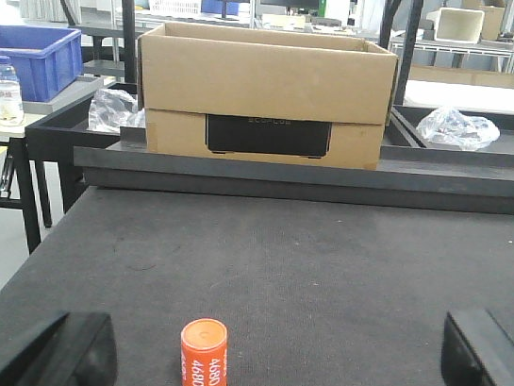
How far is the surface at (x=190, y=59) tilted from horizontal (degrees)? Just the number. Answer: 89
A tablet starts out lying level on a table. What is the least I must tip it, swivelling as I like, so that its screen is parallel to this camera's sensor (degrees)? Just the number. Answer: 65
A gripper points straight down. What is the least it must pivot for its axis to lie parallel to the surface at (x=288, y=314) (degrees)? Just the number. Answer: 90
